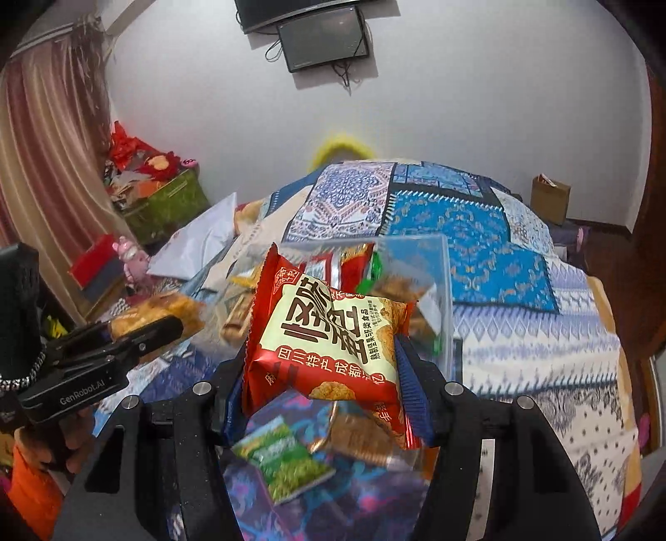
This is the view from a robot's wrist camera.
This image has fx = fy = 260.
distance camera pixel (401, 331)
roughly 12.2 centimeters
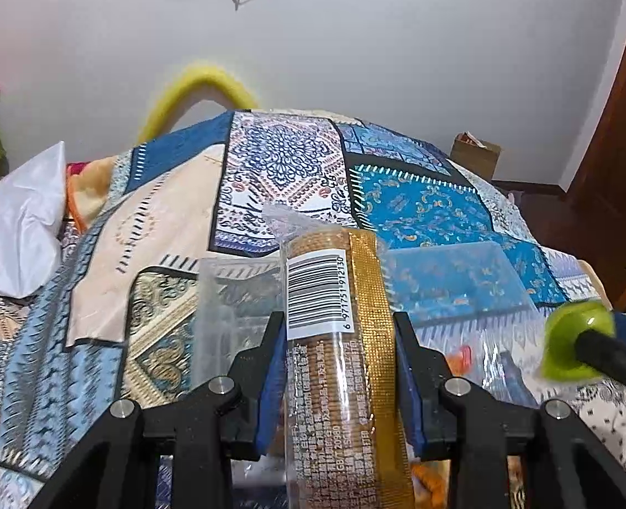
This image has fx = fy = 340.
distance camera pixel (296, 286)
roughly 11.6 centimeters
